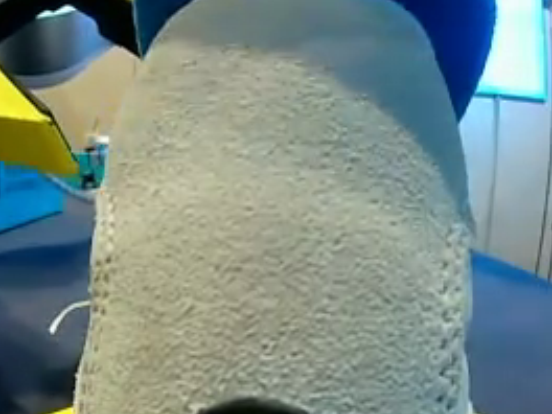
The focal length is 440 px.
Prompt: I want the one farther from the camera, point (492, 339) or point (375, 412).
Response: Probably point (492, 339).

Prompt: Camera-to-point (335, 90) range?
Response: Looks like 0.076 m.

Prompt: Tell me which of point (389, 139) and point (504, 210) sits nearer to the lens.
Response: Looks like point (389, 139).

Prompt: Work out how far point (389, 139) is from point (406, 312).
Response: That's roughly 0.030 m.

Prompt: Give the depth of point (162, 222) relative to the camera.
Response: Estimated at 0.068 m.

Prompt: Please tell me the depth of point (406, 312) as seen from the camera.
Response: 0.066 m or so.

